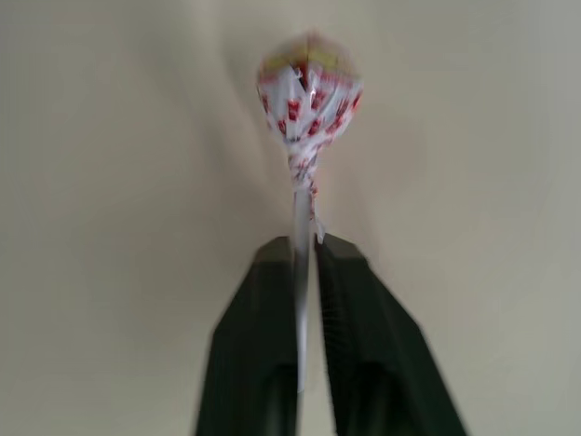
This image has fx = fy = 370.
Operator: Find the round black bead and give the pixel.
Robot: Not in this picture
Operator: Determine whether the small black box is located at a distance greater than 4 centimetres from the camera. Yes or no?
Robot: Not in the image
